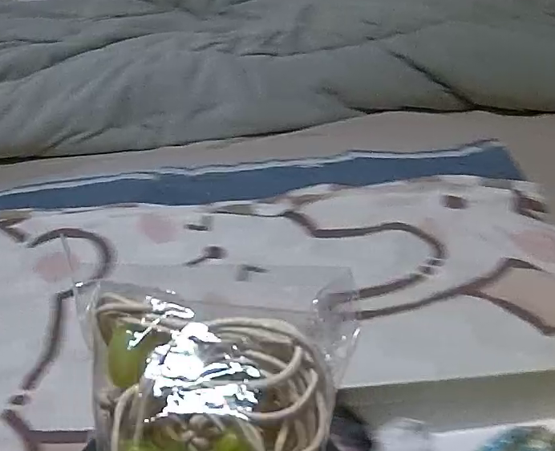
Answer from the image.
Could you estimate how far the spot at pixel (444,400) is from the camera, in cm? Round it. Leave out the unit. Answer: 36
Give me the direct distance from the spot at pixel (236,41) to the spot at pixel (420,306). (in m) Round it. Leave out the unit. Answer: 0.47
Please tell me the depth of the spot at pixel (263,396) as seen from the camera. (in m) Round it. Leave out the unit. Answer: 0.12
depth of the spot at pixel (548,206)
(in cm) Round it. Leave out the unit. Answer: 57
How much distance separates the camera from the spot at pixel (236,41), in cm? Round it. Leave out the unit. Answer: 78
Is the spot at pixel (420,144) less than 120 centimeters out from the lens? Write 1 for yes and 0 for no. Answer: 1
